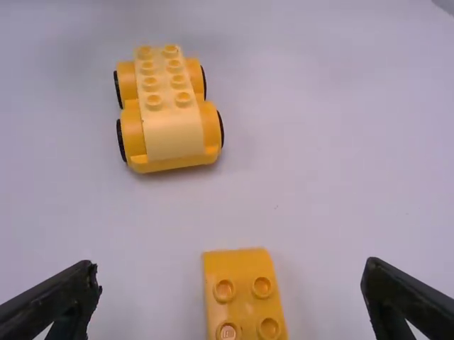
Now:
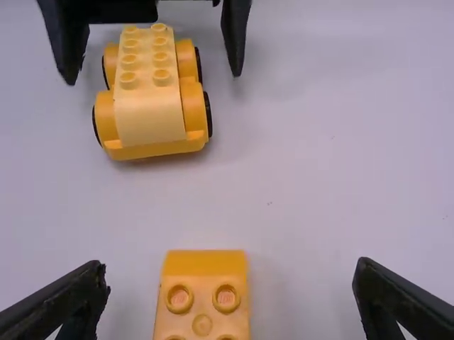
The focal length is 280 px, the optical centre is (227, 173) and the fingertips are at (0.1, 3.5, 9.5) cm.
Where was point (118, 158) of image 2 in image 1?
[142, 171]
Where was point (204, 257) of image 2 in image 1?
[237, 255]
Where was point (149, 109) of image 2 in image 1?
[174, 129]
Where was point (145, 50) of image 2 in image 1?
[162, 72]
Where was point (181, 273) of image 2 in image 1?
[221, 270]
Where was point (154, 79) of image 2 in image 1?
[177, 101]
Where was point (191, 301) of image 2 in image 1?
[235, 292]
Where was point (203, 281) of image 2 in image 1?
[242, 275]
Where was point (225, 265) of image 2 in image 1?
[256, 261]
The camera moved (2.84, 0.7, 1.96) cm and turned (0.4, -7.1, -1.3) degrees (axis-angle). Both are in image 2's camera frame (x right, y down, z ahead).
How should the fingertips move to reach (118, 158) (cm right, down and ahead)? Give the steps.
Match in image 1: (142, 171)
Lens distortion: small
Corrected for the turn = (142, 171) rotated by (-0.4, 7.1, 1.3) degrees = (179, 172)
Shift in x = 179 - 118 = 61 px
Pixels from centre = 179 - 227 = -48 px
Depth = (focal length × move right - pixels from centre × move ahead) / shift = (280 × 2.84 - (-48) × 1.96) / 61 = (795.2 - (-94.08)) / 61 = 889.28 / 61 = 14.6 cm
Right of the camera = (x - centre x) × depth / focal length = (118 - 227) × 14.6 / 280 = -5.7 cm
Down from the camera = (y - centre y) × depth / focal length = (158 - 173) × 14.6 / 280 = -0.8 cm
From the fingertips = (right, down, depth) - fingertips = (-5.7, -0.8, 14.6) - (0.1, 3.5, 9.5) = (-5.8, -4.3, 5.1) cm
Between the fingers? no
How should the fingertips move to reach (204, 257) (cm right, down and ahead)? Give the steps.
Match in image 1: (237, 255)
Lens distortion: small
Corrected for the turn = (237, 255) rotated by (-0.4, 7.1, 1.3) degrees = (270, 259)
Shift in x = 270 - 204 = 66 px
Pixels from centre = 270 - 227 = 43 px
Depth = (focal length × move right - pixels from centre × move ahead) / shift = (280 × 2.84 - 43 × 1.96) / 66 = (795.2 - 84.28) / 66 = 710.92 / 66 = 10.8 cm
Right of the camera = (x - centre x) × depth / focal length = (204 - 227) × 10.8 / 280 = -0.9 cm
Down from the camera = (y - centre y) × depth / focal length = (257 - 173) × 10.8 / 280 = 3.2 cm
From the fingertips = (right, down, depth) - fingertips = (-0.9, 3.2, 10.8) - (0.1, 3.5, 9.5) = (-1.0, -0.3, 1.3) cm
Between the fingers? maybe
